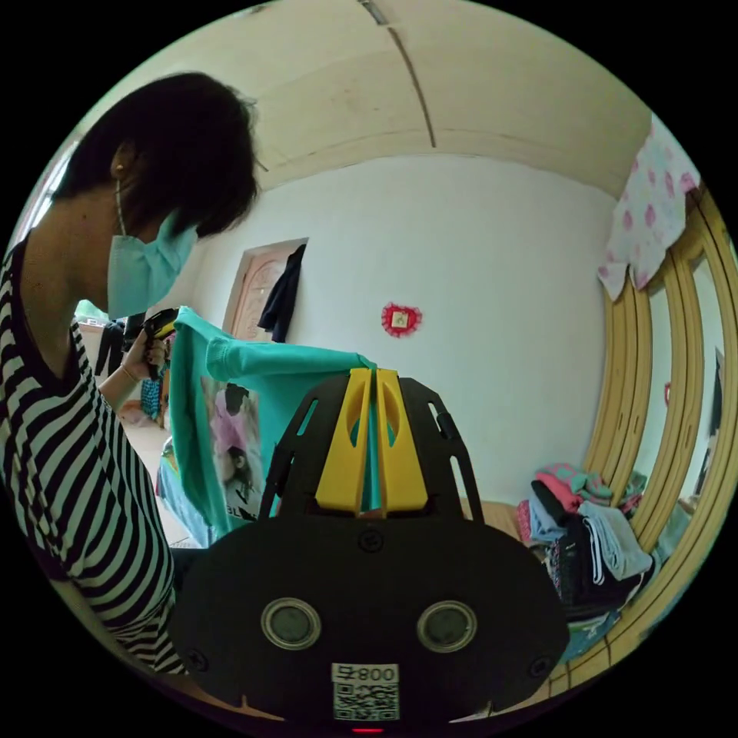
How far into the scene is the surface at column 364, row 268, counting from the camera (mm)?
Around 1826 millimeters
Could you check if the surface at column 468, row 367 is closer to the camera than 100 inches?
Yes
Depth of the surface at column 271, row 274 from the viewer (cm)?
Around 230.0 centimeters
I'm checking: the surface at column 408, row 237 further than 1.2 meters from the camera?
Yes
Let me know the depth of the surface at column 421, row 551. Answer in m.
Around 0.043 meters
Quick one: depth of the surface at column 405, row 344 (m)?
Around 1.683 meters
